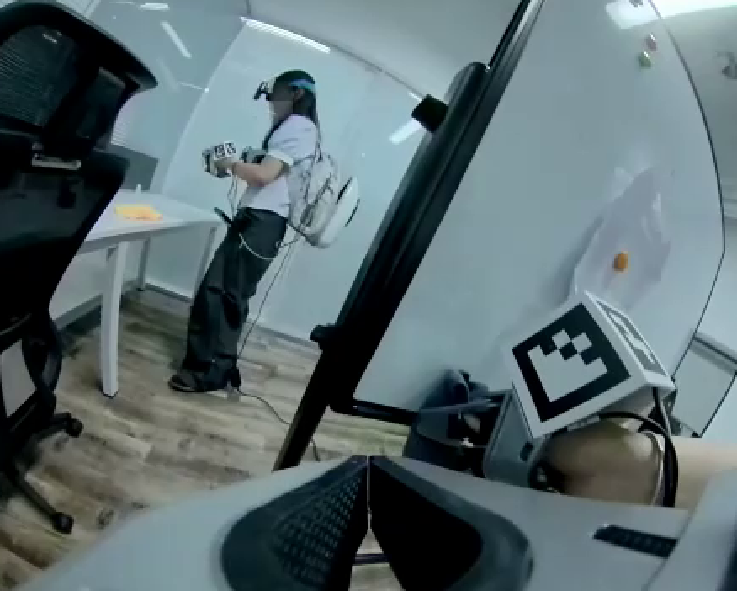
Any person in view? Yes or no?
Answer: Yes.
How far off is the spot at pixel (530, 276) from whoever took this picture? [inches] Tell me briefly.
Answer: Depth: 9.5 inches.
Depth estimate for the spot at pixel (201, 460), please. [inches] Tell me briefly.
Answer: 30.1 inches.
